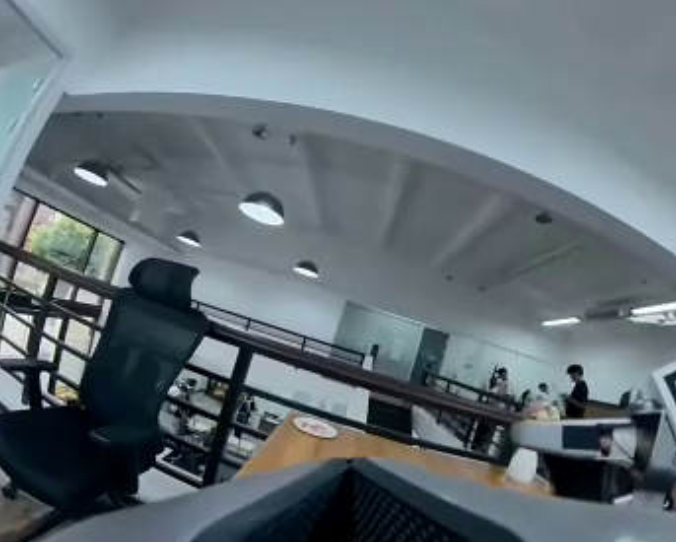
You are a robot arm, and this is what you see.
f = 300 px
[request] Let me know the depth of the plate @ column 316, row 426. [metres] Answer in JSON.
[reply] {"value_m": 0.93}
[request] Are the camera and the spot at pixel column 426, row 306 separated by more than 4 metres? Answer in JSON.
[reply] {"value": true}
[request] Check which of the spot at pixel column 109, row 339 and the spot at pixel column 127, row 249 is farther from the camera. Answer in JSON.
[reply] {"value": "spot at pixel column 127, row 249"}
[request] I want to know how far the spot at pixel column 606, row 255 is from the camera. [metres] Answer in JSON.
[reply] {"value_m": 3.47}
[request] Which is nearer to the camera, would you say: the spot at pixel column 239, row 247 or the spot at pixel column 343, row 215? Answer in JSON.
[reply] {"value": "spot at pixel column 343, row 215"}
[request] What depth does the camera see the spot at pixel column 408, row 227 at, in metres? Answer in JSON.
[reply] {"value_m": 5.53}
